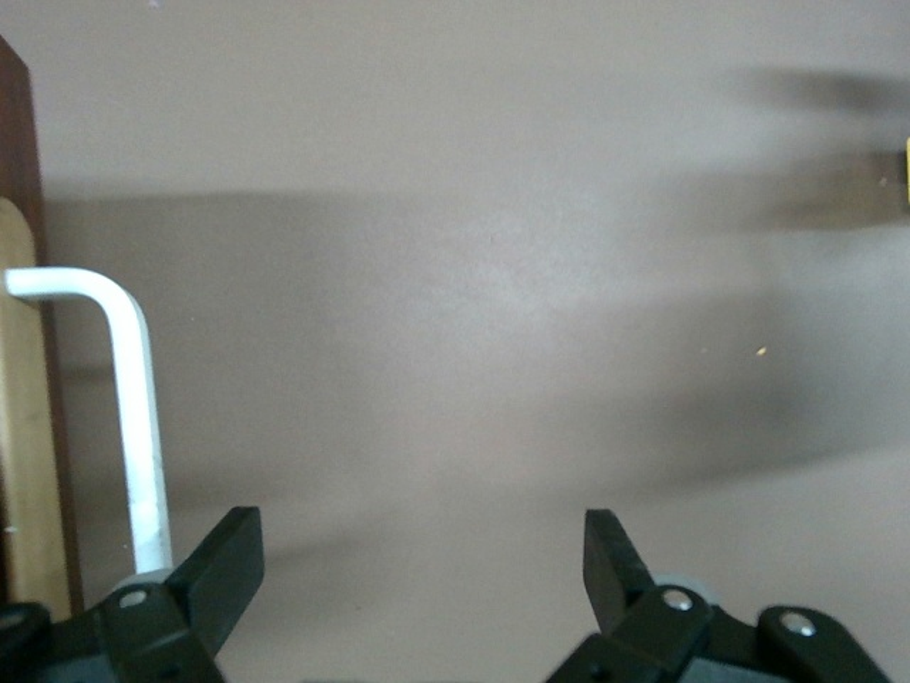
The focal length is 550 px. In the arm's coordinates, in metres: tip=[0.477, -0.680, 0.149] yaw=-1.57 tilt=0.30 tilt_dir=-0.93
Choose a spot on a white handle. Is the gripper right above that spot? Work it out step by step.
White handle: pixel (26, 283)
Where the gripper would land: (376, 480)
Gap right in the picture ≈ -0.109 m
Gap up in the picture ≈ 0.080 m
Picture right, in the arm's axes = (cos(yaw), sin(yaw)) = (cos(-1.57), sin(-1.57)) = (0.001, -1.000)
Picture up, in the arm's axes = (-sin(yaw), cos(yaw)) = (1.000, 0.001)
Move = gap right × picture right + gap up × picture up = -0.109 × (0.001, -1.000) + 0.080 × (1.000, 0.001) = (0.080, 0.109) m
Goal = tip + move = (0.477, -0.680) + (0.080, 0.109) = (0.557, -0.571) m
Distance to move = √(0.080² + 0.109²) = 0.135 m
Lined up (within 0.02 m)? 0.135 ≥ 0.02, so no
